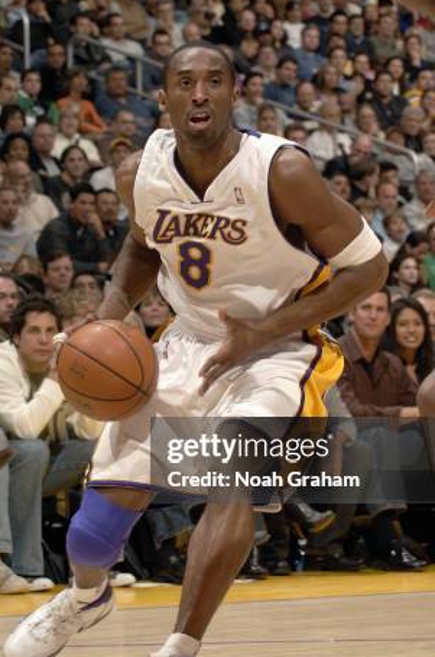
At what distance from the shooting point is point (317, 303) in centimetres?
420

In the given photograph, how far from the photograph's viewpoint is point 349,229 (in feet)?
13.9

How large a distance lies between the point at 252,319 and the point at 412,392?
14.4 feet

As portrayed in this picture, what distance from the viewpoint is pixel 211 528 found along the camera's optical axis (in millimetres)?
3904

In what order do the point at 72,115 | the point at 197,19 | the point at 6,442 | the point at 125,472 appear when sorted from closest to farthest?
the point at 125,472 → the point at 6,442 → the point at 72,115 → the point at 197,19

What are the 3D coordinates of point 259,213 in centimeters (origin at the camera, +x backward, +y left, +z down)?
(-423, -12, -33)

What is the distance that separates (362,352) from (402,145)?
6.23 metres

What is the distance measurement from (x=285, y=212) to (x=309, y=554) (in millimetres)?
4311

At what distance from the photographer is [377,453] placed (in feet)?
27.1

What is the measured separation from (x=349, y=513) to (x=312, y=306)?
13.1 feet

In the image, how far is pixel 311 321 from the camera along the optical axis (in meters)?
4.19

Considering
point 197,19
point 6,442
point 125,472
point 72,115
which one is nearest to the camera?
point 125,472

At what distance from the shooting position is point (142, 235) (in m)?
4.52

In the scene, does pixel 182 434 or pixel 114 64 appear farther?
pixel 114 64

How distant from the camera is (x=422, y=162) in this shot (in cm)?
1393

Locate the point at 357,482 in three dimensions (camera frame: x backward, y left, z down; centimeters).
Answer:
(-810, -76, 84)

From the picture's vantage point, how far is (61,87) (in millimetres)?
12551

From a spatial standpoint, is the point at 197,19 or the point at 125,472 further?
the point at 197,19

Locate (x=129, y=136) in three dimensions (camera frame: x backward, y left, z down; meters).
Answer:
(-12.00, 0.71, -1.55)

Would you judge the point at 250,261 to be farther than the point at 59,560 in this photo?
No

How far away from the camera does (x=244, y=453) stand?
3959mm

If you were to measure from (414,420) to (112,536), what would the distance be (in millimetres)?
4365

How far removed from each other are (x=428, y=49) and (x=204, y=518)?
1486 centimetres
